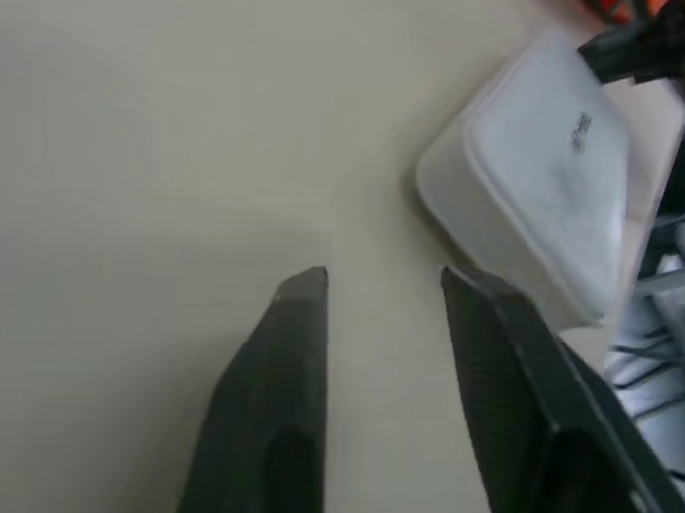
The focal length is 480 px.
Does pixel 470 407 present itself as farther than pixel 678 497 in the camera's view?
Yes

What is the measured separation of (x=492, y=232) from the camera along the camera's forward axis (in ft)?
0.52

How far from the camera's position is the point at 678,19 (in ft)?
0.94

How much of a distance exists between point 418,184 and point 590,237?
7.5 centimetres

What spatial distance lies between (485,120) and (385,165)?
0.04m

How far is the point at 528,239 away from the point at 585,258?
0.096 feet

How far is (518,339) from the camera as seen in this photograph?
0.07 meters

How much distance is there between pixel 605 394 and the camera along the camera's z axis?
0.07 m

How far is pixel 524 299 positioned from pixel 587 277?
0.390 ft

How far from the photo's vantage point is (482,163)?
0.15 meters

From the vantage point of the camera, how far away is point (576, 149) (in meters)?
0.22

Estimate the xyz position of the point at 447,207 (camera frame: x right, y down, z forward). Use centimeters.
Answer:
(3.5, -1.7, 16.1)

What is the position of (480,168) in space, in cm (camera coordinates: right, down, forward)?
(4.4, -2.9, 15.4)

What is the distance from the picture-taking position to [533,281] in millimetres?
177

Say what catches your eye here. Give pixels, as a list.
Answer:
- box [538,186]

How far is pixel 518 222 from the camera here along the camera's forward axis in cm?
15.7
